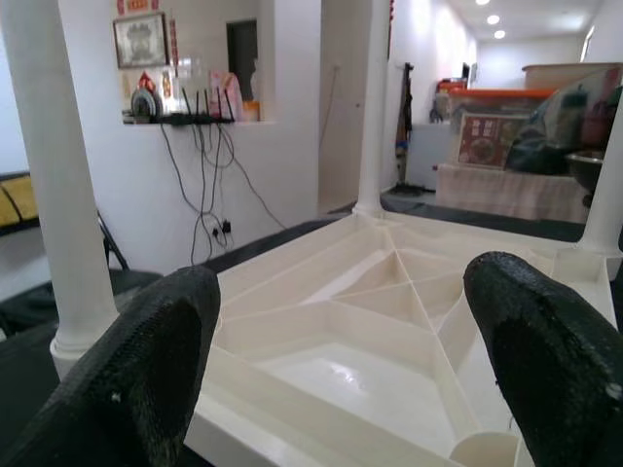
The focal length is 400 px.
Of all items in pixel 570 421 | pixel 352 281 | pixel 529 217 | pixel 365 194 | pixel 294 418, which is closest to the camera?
pixel 570 421

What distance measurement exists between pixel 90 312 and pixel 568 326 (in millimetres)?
310

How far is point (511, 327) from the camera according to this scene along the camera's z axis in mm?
79

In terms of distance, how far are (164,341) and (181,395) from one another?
0.013 metres

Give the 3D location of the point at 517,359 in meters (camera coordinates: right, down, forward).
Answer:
(0.041, 0.026, 0.077)

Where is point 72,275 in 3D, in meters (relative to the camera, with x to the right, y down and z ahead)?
(-0.169, 0.035, 0.280)

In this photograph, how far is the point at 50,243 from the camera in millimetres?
272

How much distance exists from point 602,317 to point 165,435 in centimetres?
7.9

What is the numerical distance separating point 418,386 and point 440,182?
133.7 centimetres

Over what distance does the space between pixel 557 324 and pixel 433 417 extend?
22.8 cm

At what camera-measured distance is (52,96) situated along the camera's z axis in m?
0.258

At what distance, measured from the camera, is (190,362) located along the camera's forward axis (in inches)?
3.15

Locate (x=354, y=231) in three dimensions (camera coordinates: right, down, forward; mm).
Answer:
(69, 7, 617)

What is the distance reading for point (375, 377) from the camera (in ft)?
1.000

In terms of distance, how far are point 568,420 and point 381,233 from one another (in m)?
0.543

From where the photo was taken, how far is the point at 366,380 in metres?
0.302

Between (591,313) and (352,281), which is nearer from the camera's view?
(591,313)

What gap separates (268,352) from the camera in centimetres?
33.5

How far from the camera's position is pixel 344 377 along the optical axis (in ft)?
1.011

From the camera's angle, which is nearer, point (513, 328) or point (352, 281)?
point (513, 328)

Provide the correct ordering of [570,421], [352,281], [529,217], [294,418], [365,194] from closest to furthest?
[570,421], [294,418], [352,281], [365,194], [529,217]

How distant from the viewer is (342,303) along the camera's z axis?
37.1cm

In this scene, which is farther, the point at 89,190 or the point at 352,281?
the point at 352,281
